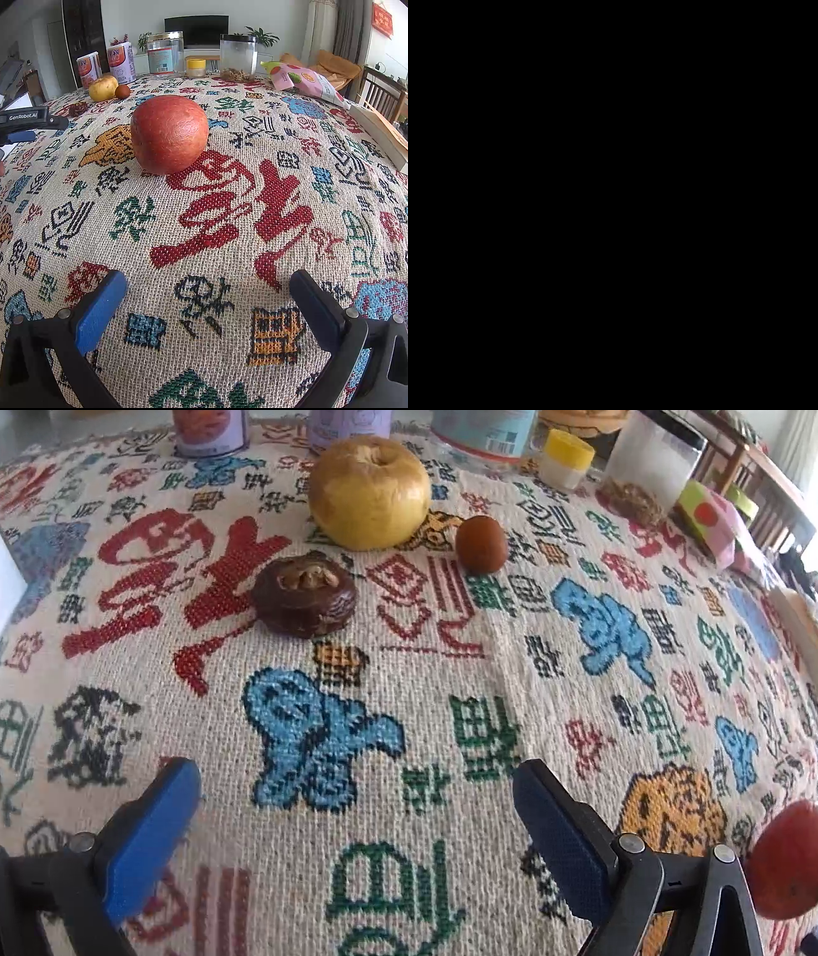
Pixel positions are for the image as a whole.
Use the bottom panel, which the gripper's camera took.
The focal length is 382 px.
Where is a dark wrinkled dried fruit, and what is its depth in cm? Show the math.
Position in the image: (305, 598)
Edges: (253, 607), (354, 584)
Size in pixels = √((354 - 253)² + (607 - 584)²) = 104 px
Actual size ≈ 4.4 cm
Depth = focal length · actual size / size in pixels = 382 · 4.4 / 104 = 16.2 cm
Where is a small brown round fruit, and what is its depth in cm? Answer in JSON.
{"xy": [482, 544], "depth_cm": 18.2}
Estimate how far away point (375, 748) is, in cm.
13.6
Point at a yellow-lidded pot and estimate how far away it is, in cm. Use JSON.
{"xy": [568, 460], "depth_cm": 26.2}
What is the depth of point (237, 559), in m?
0.190
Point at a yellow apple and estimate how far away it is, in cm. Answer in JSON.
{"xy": [370, 494], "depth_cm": 16.5}
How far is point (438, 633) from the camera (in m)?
0.172
